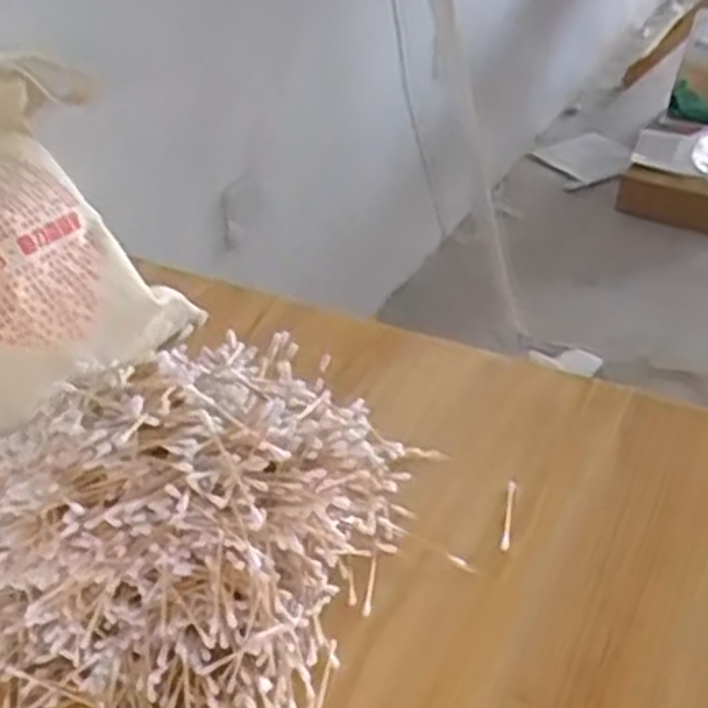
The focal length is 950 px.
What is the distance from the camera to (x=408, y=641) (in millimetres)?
613

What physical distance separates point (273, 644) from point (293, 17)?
1.255m

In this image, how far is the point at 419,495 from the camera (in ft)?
2.387

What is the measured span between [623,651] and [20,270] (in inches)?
21.38

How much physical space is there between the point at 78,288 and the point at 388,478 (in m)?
0.308

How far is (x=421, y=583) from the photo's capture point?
2.143ft

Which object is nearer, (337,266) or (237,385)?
(237,385)

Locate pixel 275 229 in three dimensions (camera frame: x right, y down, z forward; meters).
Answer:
(-0.168, -0.258, 2.045)

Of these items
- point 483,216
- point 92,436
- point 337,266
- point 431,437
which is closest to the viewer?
point 92,436

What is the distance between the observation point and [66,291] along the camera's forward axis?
796 millimetres

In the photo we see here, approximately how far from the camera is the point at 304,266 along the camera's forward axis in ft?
6.899

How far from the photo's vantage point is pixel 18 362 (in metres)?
0.763

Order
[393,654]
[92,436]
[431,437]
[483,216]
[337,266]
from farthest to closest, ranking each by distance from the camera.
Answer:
[337,266], [483,216], [431,437], [393,654], [92,436]

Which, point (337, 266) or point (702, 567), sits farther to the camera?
point (337, 266)

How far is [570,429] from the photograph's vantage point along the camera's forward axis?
0.773 metres

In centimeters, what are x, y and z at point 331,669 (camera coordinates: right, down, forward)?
(-1.5, 20.3, 59.3)

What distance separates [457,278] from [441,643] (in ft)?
4.023

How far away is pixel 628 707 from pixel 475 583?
0.127 m

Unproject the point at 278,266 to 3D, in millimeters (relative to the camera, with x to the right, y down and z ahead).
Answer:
(-168, -186, 2124)

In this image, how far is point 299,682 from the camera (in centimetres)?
57.2

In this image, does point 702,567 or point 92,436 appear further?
point 702,567

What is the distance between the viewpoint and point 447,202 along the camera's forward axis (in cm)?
177.2

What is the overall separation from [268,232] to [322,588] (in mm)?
1510
